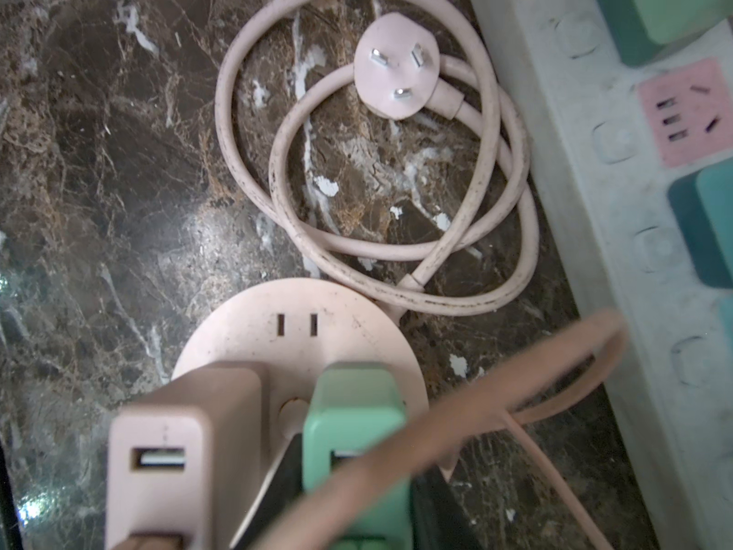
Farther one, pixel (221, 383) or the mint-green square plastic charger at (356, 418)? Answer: pixel (221, 383)
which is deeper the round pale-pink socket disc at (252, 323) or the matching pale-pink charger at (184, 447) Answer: round pale-pink socket disc
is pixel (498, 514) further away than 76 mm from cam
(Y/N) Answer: Y
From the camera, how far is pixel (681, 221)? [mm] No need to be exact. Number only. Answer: 119
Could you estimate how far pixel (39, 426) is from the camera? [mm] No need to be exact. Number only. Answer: 142
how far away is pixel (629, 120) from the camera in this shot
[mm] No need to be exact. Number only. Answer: 122
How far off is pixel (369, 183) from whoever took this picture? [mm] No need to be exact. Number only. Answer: 149
